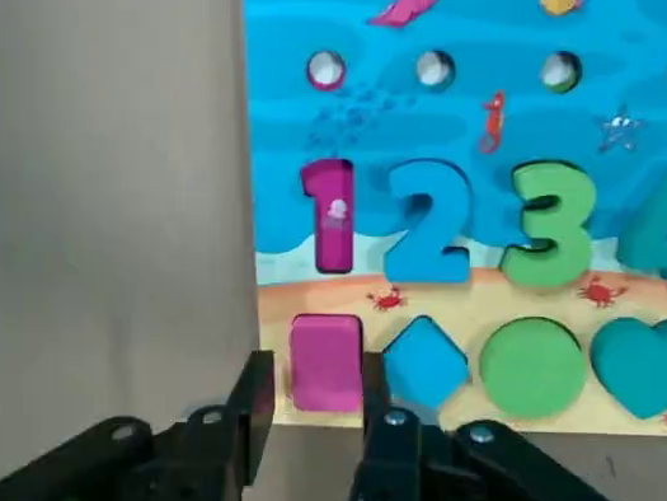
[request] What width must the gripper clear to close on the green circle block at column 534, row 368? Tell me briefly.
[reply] About 3.4 centimetres.
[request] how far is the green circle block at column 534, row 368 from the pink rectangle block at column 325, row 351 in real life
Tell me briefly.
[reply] Roughly 7.0 centimetres in a straight line.
